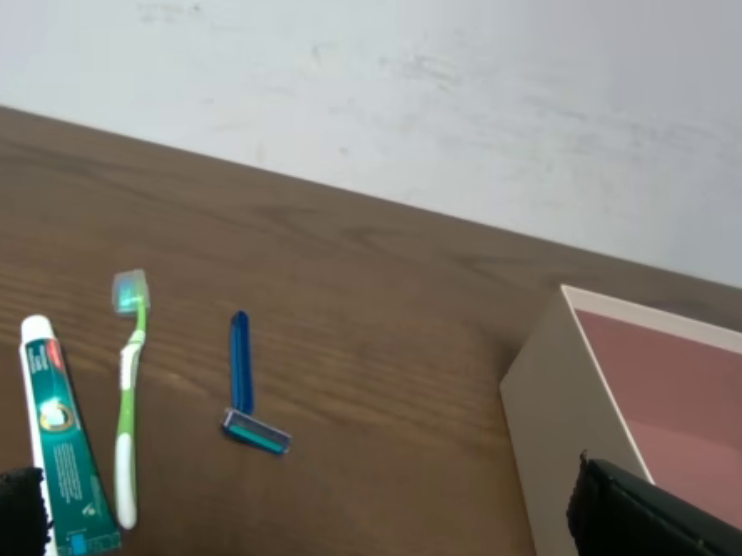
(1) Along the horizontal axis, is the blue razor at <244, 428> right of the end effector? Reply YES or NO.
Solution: NO
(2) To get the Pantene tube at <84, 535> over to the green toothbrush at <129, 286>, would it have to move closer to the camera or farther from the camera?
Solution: farther
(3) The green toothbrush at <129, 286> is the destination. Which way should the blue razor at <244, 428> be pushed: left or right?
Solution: left
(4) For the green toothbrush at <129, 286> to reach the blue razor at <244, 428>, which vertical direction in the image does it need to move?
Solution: down
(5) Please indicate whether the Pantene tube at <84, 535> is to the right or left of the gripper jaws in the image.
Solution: left
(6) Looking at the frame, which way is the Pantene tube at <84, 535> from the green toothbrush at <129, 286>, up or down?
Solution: down
